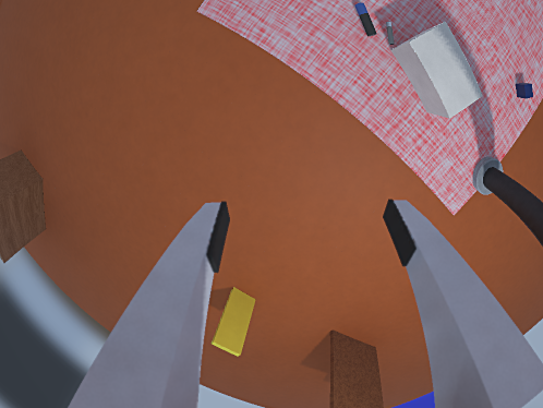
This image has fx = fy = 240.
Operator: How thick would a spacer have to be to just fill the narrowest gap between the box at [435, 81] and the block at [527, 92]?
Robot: 19.2 cm
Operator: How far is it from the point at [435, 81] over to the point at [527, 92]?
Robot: 30.7 cm
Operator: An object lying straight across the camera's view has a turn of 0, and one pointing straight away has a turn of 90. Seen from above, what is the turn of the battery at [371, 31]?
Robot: 68 degrees
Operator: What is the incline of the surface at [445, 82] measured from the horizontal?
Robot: 0 degrees
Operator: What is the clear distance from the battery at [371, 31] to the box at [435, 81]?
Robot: 3.9 cm
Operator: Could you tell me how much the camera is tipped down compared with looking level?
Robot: 61 degrees
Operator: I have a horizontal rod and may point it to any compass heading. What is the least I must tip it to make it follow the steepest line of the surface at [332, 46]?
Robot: 0 degrees
